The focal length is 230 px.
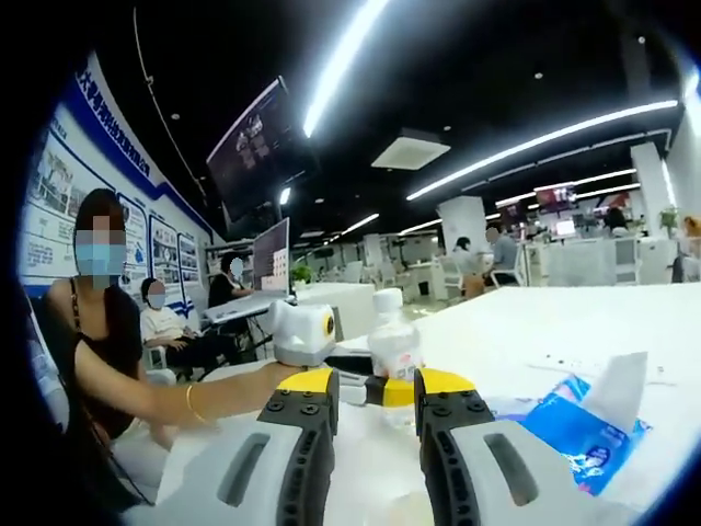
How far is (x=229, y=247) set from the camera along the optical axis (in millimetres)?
4392

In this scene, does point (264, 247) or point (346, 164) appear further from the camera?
point (346, 164)

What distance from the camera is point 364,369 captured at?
0.288 metres

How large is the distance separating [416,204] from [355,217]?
1.490 m

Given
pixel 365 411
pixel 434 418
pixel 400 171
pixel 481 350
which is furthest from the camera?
pixel 400 171

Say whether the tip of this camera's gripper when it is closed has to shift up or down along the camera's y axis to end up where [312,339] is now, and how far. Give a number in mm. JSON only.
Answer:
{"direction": "down", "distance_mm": 24}

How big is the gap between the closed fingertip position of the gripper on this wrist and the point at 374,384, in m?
0.119

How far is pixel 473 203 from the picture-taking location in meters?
4.716

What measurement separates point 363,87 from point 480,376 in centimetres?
267.8

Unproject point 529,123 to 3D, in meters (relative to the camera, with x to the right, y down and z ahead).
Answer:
(2.429, -2.219, 2.451)

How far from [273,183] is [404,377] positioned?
748 millimetres

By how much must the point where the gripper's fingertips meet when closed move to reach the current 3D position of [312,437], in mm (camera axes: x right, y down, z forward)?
(-31, 1, -68)

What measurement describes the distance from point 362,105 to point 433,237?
355.8cm

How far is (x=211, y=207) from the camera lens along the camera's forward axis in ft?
12.850

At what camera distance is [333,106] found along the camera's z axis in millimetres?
2226

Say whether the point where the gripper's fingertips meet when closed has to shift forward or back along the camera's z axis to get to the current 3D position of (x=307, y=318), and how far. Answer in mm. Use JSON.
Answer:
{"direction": "forward", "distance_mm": 120}

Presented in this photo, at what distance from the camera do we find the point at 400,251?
527.3 centimetres

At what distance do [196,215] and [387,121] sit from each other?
3.890 m

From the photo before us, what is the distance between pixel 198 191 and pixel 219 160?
140.64 inches

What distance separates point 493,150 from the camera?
339.6 cm

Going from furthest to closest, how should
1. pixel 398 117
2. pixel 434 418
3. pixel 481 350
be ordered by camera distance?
1. pixel 398 117
2. pixel 481 350
3. pixel 434 418

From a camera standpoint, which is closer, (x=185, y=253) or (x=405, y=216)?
(x=185, y=253)

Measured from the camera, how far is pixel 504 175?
13.529 ft

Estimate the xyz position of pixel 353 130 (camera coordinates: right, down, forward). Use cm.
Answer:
(-25.8, -185.4, 277.6)

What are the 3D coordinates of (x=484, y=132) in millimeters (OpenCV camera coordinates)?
(1743, -2091, 2853)

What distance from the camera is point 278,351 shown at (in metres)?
0.242

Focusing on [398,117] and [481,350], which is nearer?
[481,350]
